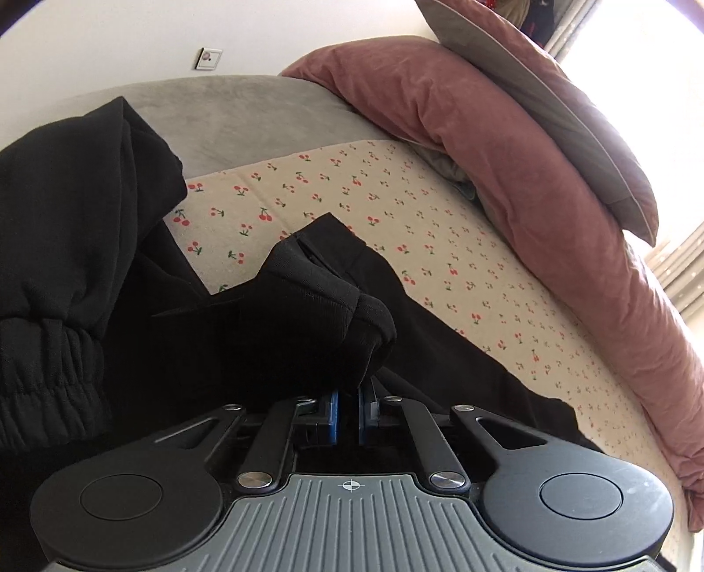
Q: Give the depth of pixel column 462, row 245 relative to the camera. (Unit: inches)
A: The camera is 16.7 in from pixel column 462, row 245.
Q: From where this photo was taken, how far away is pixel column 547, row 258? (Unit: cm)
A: 46.2 cm.
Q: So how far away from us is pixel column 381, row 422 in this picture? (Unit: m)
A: Depth: 0.097 m.
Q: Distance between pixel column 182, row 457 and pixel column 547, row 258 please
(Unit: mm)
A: My estimate is 544 mm.
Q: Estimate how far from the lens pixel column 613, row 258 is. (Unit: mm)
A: 420 mm or so.
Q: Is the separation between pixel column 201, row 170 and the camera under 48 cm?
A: Yes
